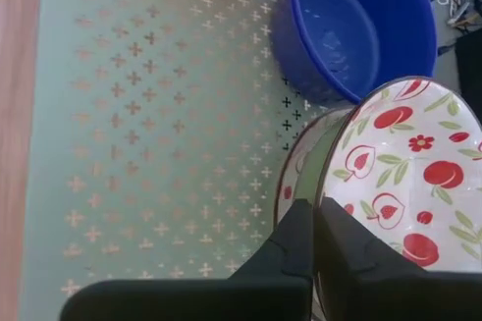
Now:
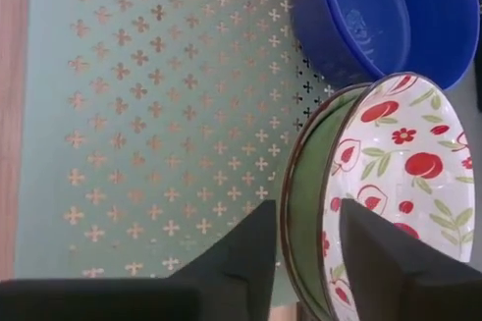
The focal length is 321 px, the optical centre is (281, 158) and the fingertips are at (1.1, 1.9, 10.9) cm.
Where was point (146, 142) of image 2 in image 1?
[140, 153]
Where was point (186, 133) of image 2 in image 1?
[175, 144]
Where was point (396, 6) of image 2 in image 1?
[365, 25]
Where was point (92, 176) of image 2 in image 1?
[91, 182]
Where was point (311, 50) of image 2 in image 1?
[289, 70]
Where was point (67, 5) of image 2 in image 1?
[71, 34]
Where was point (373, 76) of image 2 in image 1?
[340, 91]
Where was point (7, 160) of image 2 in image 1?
[5, 172]
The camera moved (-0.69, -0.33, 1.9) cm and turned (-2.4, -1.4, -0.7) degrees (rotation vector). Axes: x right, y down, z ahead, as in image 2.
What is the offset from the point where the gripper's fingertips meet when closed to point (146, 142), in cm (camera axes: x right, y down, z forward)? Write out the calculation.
Match in image 1: (140, 153)
Lens distortion: small
Corrected for the turn = (140, 153) rotated by (2.4, 1.4, 0.7) degrees = (149, 138)
Shift in y = 138 - 142 = -4 px, too small to triangulate
Depth ~ 14.4 cm
Right of the camera = (x - centre x) * depth / focal length = (146 - 281) * 14.4 / 321 = -6.1 cm
Down from the camera = (y - centre y) * depth / focal length = (142 - 158) * 14.4 / 321 = -0.7 cm
From the fingertips = (right, down, depth) - fingertips = (-6.1, -0.7, 14.4) - (1.1, 1.9, 10.9) = (-7.2, -2.6, 3.5) cm
Would the fingertips close on that exact spot? no
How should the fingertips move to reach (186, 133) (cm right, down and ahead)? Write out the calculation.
Match in image 1: (175, 144)
Lens distortion: small
Corrected for the turn = (175, 144) rotated by (2.4, 1.4, 0.7) degrees = (184, 129)
Shift in y = 129 - 133 = -4 px, too small to triangulate
Depth ~ 15.4 cm
Right of the camera = (x - centre x) * depth / focal length = (186 - 281) * 15.4 / 321 = -4.6 cm
Down from the camera = (y - centre y) * depth / focal length = (133 - 158) * 15.4 / 321 = -1.2 cm
From the fingertips = (right, down, depth) - fingertips = (-4.6, -1.2, 15.4) - (1.1, 1.9, 10.9) = (-5.7, -3.1, 4.5) cm
Would the fingertips close on that exact spot? no
